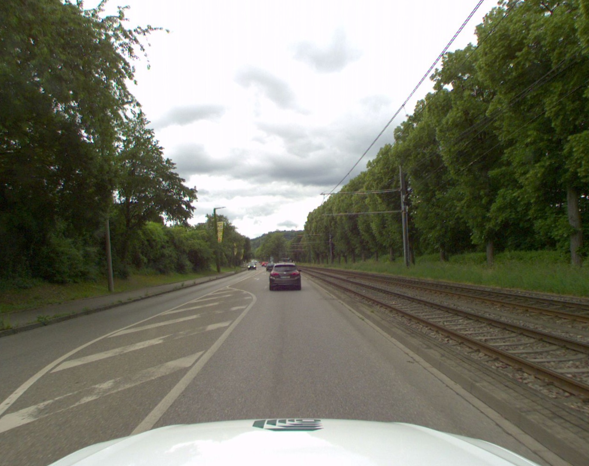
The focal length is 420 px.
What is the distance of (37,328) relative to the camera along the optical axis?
1175 cm

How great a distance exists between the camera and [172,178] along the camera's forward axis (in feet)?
102

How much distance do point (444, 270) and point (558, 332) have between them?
19003mm

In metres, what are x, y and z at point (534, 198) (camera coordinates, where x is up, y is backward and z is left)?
(1.71, -22.37, -12.51)

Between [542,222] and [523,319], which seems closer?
[523,319]

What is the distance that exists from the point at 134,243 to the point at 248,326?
23.8m

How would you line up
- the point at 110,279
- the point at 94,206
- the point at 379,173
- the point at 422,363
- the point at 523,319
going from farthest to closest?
the point at 379,173 > the point at 110,279 > the point at 94,206 > the point at 523,319 > the point at 422,363

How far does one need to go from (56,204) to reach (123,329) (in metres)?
12.3

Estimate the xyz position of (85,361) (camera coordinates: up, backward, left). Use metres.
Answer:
(-2.11, -6.68, 3.48)

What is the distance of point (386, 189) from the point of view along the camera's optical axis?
39.6m

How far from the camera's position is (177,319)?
11609mm

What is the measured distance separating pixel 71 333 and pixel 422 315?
9.57 meters

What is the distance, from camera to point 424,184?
35.6 metres

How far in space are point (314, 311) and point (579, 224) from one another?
1448 cm

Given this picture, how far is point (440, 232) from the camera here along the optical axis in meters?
33.9

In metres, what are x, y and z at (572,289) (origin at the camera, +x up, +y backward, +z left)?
(-1.85, -13.93, -9.15)

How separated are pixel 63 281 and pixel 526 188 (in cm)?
2554

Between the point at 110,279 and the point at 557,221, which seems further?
the point at 110,279

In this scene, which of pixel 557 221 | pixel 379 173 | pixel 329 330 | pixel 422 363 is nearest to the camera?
pixel 422 363

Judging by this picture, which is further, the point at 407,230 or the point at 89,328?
the point at 407,230

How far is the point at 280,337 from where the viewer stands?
8.53 meters

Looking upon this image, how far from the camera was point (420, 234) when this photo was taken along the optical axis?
1672 inches

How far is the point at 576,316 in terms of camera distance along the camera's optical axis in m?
10.1
